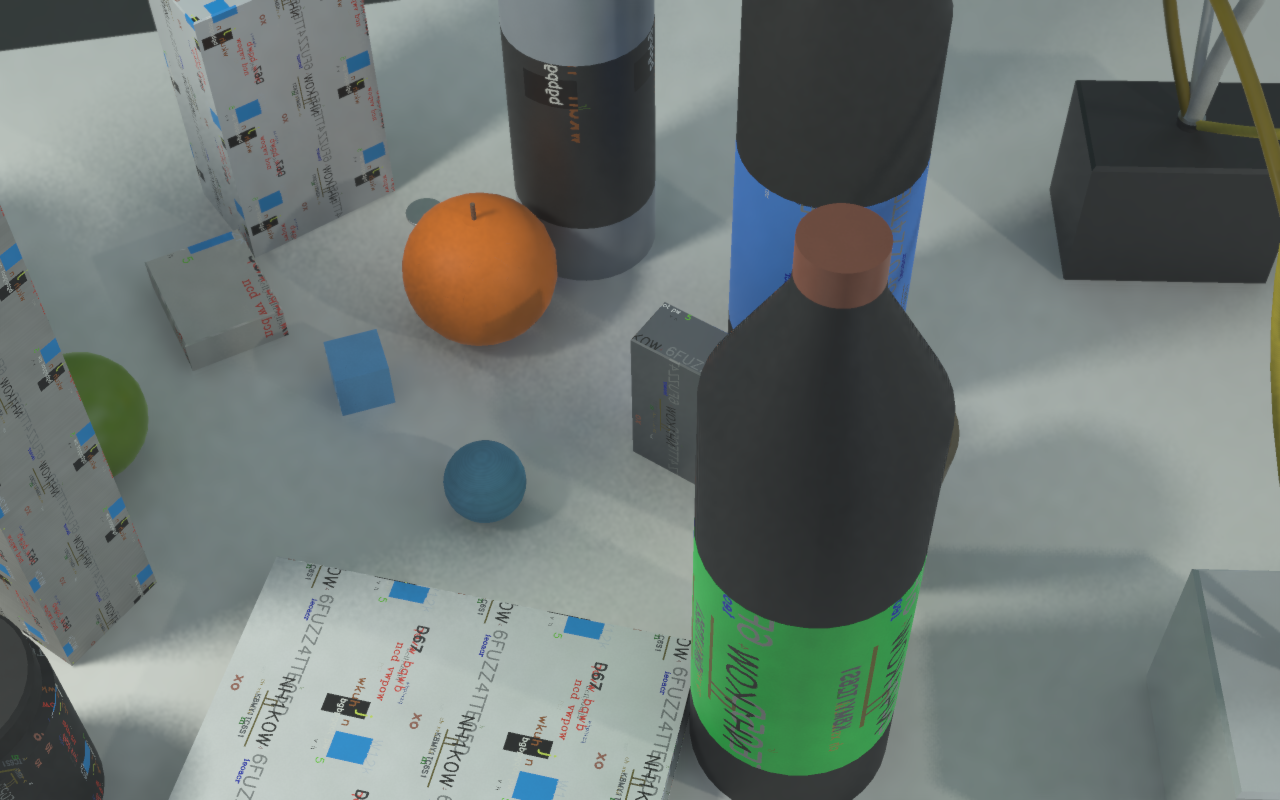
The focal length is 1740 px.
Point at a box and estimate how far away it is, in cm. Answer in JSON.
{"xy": [216, 299], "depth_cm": 91.4}
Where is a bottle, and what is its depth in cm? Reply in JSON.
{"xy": [812, 519], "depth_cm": 57.6}
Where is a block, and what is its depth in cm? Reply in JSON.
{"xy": [359, 372], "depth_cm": 87.3}
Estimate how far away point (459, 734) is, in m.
0.748
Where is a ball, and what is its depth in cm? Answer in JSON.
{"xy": [484, 481], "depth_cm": 81.9}
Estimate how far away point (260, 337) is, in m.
0.916
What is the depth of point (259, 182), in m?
0.925
